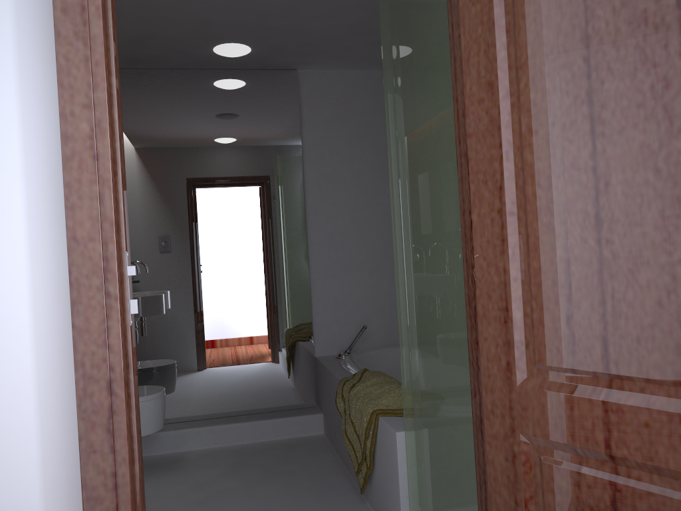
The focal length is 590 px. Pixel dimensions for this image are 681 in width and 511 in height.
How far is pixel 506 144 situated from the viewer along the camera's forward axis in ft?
3.64

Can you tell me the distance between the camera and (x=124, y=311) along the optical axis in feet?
3.53

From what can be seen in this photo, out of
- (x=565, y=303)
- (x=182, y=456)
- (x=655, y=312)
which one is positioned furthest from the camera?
(x=182, y=456)

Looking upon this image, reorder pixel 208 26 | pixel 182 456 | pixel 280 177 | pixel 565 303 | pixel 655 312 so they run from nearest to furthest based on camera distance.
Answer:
pixel 655 312 → pixel 565 303 → pixel 208 26 → pixel 182 456 → pixel 280 177

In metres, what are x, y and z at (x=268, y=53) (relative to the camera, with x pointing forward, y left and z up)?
(3.51, 0.43, 1.20)

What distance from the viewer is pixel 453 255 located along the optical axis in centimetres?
166

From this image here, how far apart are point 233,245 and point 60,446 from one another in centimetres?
269

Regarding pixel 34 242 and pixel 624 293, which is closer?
pixel 624 293

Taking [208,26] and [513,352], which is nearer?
[513,352]

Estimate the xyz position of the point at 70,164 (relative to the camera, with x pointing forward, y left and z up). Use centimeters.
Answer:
(103, 47, 16)

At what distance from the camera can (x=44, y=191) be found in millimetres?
1069

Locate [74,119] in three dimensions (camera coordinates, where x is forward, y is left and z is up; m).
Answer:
(1.03, 0.47, 0.24)

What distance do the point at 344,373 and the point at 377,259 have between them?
969mm

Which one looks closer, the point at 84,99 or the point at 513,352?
the point at 84,99

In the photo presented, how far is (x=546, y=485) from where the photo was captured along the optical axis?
42.4 inches

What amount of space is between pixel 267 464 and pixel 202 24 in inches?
91.9

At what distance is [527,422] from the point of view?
110 cm

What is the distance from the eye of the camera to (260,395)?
12.3 feet

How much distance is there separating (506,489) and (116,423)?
29.2 inches

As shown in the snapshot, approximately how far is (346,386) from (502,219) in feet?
6.12

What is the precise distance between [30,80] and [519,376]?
1.05 metres

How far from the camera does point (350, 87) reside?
392 cm

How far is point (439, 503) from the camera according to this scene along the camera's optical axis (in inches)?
74.2
